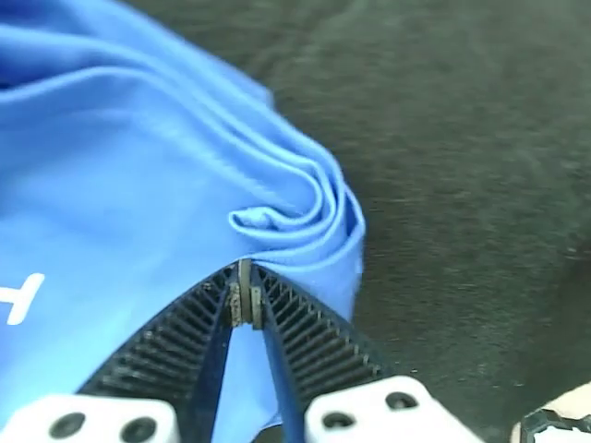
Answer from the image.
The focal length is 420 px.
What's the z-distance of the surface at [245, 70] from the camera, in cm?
Close to 15.0 cm.
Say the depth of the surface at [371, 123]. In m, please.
It's 0.151 m away.
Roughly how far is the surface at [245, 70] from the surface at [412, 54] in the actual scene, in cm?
About 5.8 cm apart.
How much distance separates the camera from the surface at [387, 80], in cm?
I'd say 14.5 cm.
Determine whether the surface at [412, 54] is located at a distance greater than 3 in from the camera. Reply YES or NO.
YES
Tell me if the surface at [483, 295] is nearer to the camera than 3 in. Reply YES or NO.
NO
